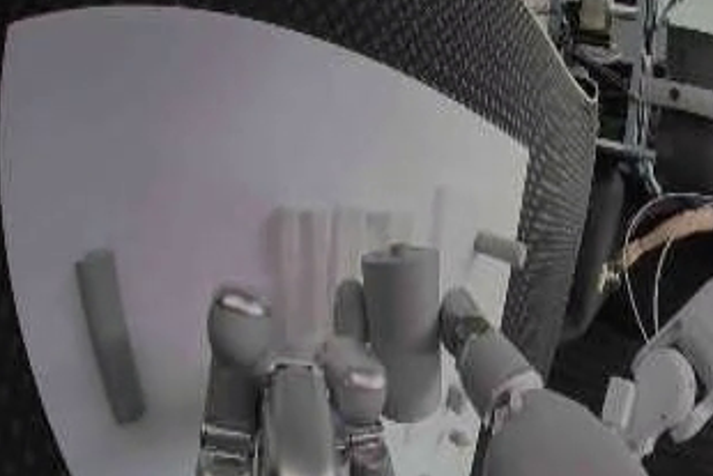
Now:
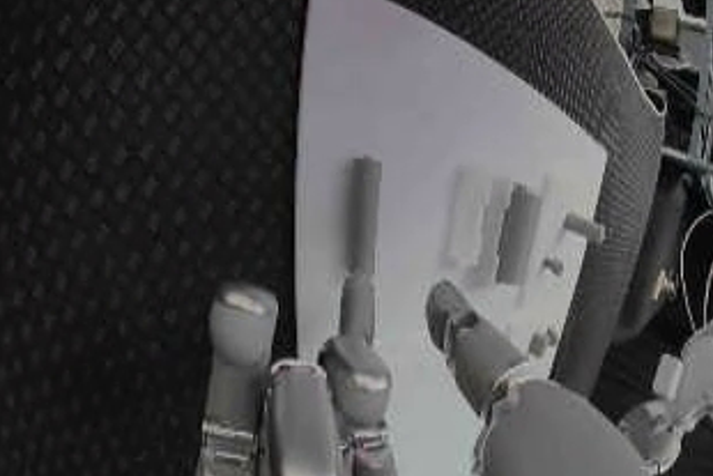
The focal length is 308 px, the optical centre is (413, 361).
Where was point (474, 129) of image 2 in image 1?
[307, 151]
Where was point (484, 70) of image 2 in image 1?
[317, 61]
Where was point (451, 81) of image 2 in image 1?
[256, 89]
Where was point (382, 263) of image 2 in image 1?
[184, 381]
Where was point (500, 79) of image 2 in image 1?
[348, 70]
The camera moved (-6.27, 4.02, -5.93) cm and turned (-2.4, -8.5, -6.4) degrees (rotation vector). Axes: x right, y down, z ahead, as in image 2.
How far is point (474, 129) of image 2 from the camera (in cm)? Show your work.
Same point in image 1: (307, 151)
Lens distortion: too large to triangulate
Estimated depth ≈ 18.6 cm
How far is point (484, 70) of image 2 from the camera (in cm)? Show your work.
Same point in image 1: (317, 61)
Lens distortion: too large to triangulate
Estimated depth ≈ 17.1 cm
